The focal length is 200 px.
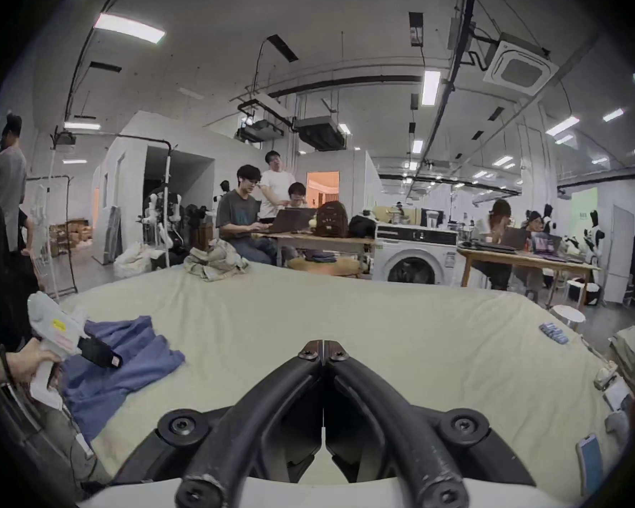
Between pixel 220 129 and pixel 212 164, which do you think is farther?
pixel 220 129

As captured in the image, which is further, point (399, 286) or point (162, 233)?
point (162, 233)

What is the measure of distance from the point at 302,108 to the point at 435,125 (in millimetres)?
4142

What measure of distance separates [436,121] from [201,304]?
240.39 inches

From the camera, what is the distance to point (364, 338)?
50.2 centimetres

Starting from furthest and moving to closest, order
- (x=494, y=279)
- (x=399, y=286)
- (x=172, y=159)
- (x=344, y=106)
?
(x=344, y=106) > (x=172, y=159) > (x=494, y=279) > (x=399, y=286)

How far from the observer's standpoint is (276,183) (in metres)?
2.673

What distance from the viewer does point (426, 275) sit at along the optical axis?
1312 mm

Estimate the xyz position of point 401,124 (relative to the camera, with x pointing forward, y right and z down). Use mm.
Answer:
(6103, 3050, -4794)

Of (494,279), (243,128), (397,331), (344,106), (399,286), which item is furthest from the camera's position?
(344,106)

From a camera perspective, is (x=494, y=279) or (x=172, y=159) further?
(x=172, y=159)

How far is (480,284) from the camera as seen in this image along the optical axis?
1974 millimetres

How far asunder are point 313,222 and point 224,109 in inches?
251.99

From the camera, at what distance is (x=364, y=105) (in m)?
5.715

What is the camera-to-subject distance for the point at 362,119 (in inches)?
250.45

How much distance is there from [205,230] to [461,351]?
518.4 centimetres

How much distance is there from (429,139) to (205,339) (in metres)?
7.338

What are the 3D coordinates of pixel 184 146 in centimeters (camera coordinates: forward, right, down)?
(362.0, -308.5, -246.2)

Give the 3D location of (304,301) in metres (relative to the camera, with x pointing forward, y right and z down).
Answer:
(0.733, -0.048, 0.176)

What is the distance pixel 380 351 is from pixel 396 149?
8266 mm

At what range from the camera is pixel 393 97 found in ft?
16.679

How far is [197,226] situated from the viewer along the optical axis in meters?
4.154

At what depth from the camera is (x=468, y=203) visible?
20.731 ft
